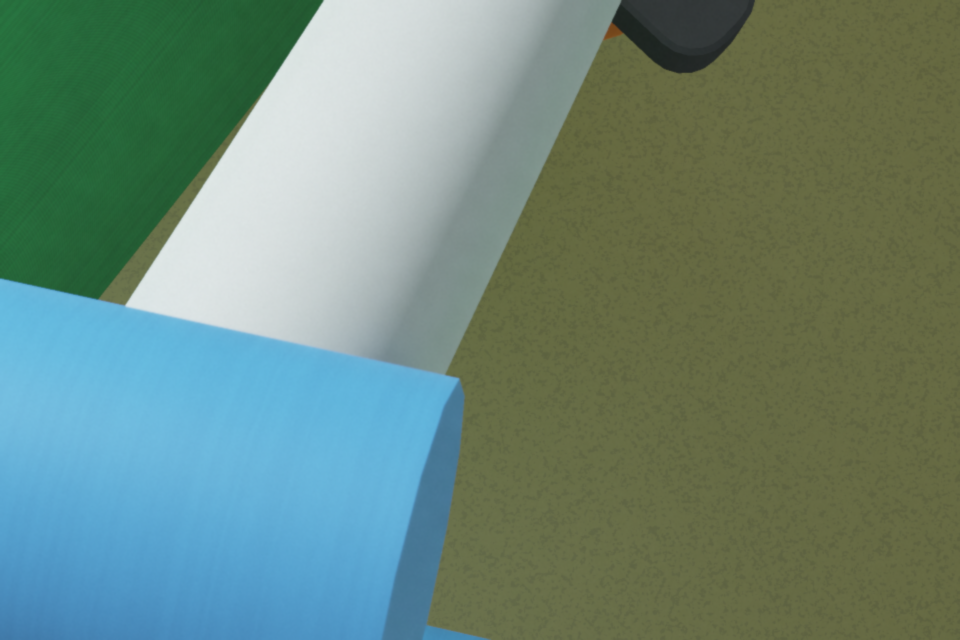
<question>What's the z-distance of the surface at (x=571, y=102) from the camera?
(A) 53cm (B) 189cm (C) 358cm (D) 100cm</question>
<answer>(A) 53cm</answer>
<question>What's the z-distance of the surface at (x=447, y=411) from the camera?
(A) 41cm (B) 105cm (C) 66cm</question>
<answer>(A) 41cm</answer>
<question>What's the z-distance of the surface at (x=391, y=612) from the camera?
(A) 125cm (B) 39cm (C) 70cm</question>
<answer>(B) 39cm</answer>
<question>What's the z-distance of the surface at (x=374, y=367) from the camera?
(A) 41cm (B) 68cm (C) 25cm</question>
<answer>(A) 41cm</answer>
<question>What's the z-distance of the surface at (x=839, y=74) from the camera?
(A) 100cm (B) 201cm</question>
<answer>(A) 100cm</answer>
<question>What's the z-distance of the surface at (x=203, y=95) from the camera?
(A) 398cm (B) 819cm (C) 94cm (D) 194cm</question>
<answer>(C) 94cm</answer>
